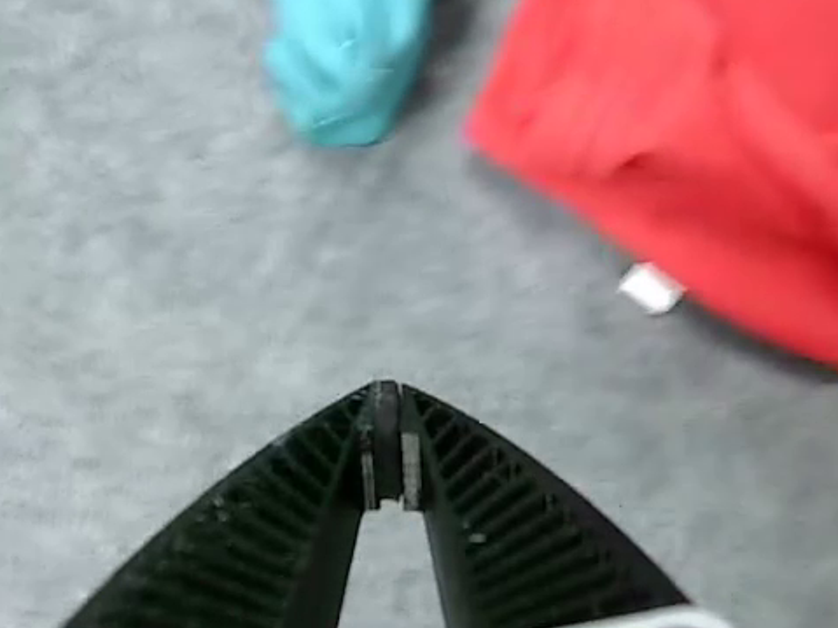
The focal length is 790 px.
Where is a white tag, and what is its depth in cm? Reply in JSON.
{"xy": [648, 289], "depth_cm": 24.6}
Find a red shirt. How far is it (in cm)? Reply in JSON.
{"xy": [767, 126], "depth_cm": 22.4}
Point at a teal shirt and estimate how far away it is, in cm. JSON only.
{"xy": [356, 6], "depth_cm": 20.1}
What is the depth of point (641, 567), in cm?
8.9
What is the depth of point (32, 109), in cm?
24.3
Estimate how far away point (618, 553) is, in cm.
9.1
